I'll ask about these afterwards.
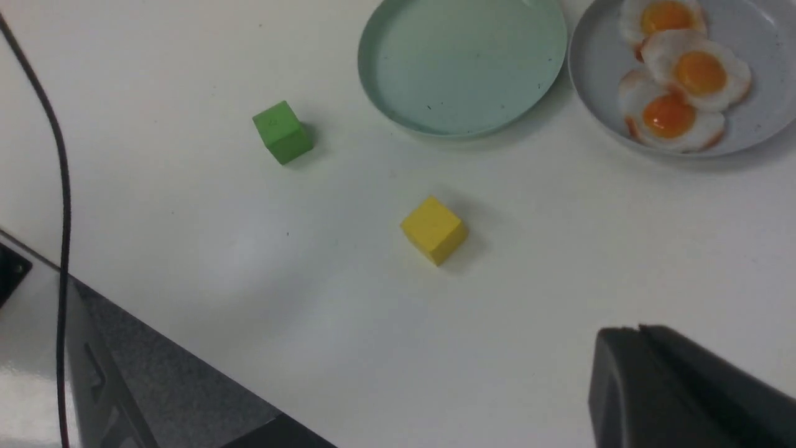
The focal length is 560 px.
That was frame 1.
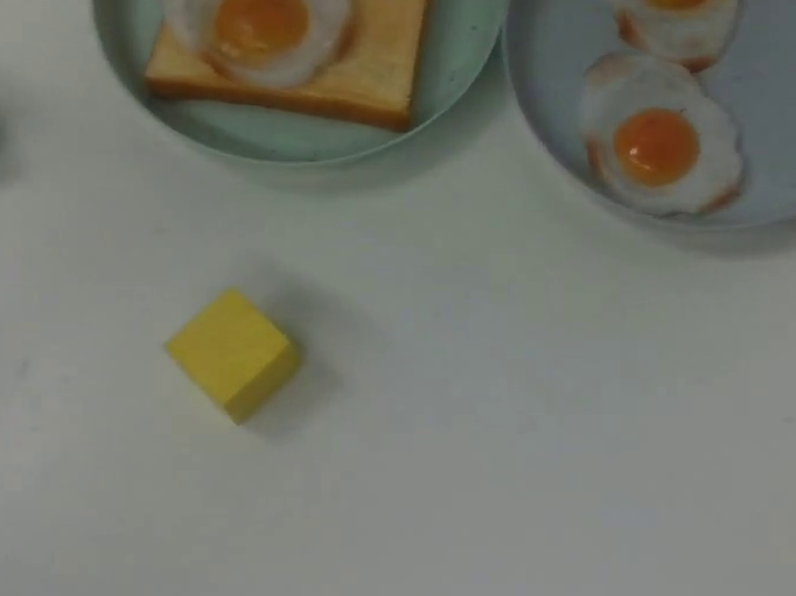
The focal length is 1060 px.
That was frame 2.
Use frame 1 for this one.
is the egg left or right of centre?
right

